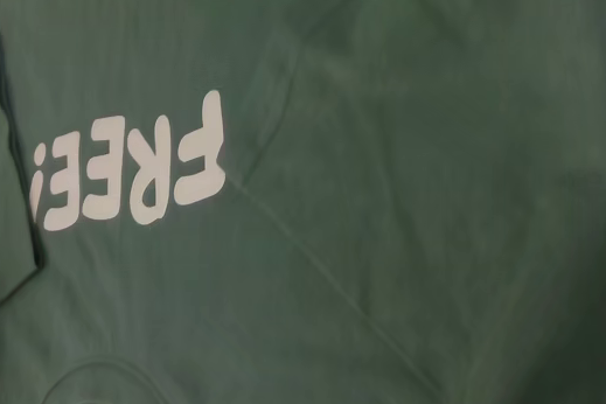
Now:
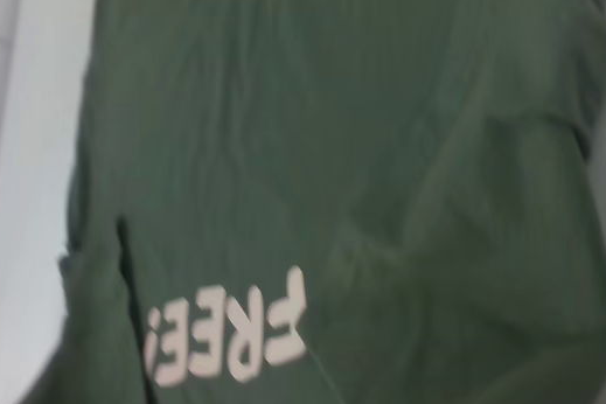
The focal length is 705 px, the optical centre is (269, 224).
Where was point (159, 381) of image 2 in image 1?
[47, 225]
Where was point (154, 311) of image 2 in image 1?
[40, 147]
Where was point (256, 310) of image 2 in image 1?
[164, 142]
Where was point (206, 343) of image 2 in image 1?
[103, 182]
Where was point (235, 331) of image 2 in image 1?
[138, 167]
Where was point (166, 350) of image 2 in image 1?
[55, 191]
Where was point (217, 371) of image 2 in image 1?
[117, 214]
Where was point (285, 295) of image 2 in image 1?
[199, 125]
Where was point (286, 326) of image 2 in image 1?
[200, 160]
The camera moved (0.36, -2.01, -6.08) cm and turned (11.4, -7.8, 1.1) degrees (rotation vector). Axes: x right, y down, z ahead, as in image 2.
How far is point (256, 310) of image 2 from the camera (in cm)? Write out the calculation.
Same point in image 1: (164, 142)
Lens distortion: small
With the camera's turn undone = (164, 142) rotated by (-11.4, 7.8, -1.1) degrees = (261, 284)
Parallax in y = 284 - 310 = -26 px
Pixels from centre = 284 - 224 = 60 px
Depth = (focal length × move down - pixels from centre × move ahead) / parallax = (705 × (-2.01) - 60 × (-6.08)) / (-26) = (-1417.05 - (-364.8)) / (-26) = -1052.25 / (-26) = 40.5 cm
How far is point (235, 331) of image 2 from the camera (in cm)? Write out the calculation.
Same point in image 1: (138, 167)
Lens distortion: small
With the camera's turn undone = (138, 167) rotated by (-11.4, 7.8, -1.1) degrees = (236, 309)
Parallax in y = 309 - 331 = -22 px
Pixels from centre = 309 - 224 = 85 px
Depth = (focal length × move down - pixels from centre × move ahead) / parallax = (705 × (-2.01) - 85 × (-6.08)) / (-22) = (-1417.05 - (-516.8)) / (-22) = -900.25 / (-22) = 40.9 cm
